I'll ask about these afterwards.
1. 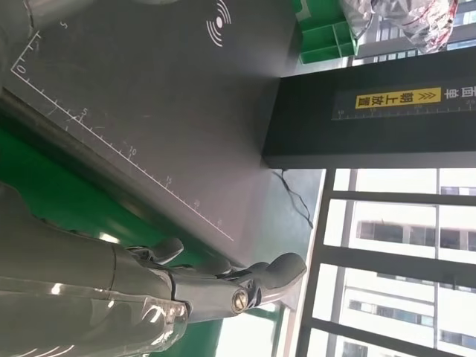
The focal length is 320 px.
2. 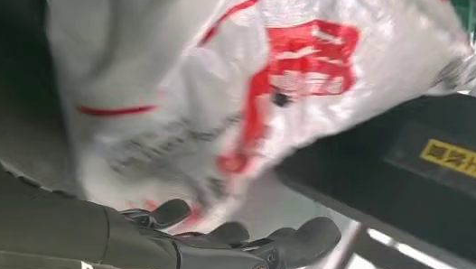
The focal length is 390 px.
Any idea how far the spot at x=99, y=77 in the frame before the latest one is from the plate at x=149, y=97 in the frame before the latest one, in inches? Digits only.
1.8

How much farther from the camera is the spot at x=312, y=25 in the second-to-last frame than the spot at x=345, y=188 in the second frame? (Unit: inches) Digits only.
7.9

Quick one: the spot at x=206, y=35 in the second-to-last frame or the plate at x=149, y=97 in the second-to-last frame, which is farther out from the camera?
spot at x=206, y=35 in the second-to-last frame

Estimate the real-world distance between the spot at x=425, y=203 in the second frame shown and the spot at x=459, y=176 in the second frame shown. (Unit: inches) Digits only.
1.3

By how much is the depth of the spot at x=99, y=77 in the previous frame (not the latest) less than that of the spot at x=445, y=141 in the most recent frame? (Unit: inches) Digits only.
3.8

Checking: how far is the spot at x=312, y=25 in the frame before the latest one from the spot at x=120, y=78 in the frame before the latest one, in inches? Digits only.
15.7

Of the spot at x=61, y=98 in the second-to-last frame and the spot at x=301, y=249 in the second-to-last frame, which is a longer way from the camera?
spot at x=301, y=249 in the second-to-last frame

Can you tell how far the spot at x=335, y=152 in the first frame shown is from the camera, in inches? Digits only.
14.8

